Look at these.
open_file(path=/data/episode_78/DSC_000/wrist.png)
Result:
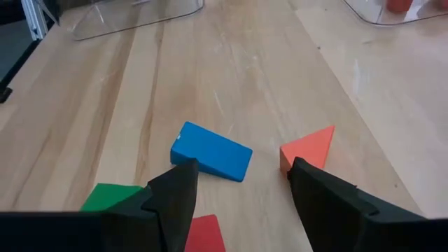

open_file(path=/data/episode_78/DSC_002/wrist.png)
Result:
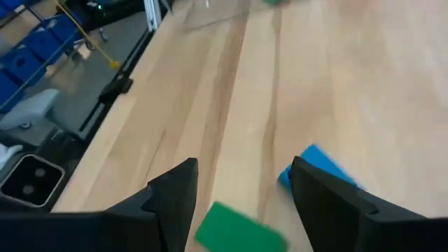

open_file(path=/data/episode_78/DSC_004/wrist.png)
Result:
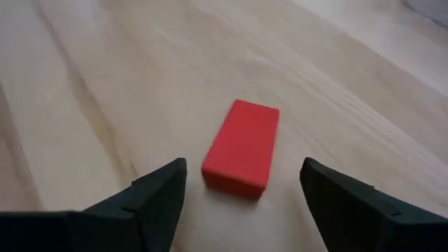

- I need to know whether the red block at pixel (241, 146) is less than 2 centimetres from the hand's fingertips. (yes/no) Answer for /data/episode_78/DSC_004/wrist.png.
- yes
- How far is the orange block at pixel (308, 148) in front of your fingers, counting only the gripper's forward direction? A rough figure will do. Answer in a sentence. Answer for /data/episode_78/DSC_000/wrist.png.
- For the fingertips to be even with the orange block at pixel (308, 148), the arm must advance 4 centimetres.
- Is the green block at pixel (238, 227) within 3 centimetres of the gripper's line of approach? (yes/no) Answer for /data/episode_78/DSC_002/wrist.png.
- no
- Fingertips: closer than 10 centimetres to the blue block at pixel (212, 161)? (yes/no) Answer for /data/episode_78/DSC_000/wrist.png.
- yes
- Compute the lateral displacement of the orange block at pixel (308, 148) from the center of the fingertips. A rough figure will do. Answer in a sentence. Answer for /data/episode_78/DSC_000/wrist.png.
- The TCP must translate sideways to align with the orange block at pixel (308, 148), by 4 centimetres to the right.
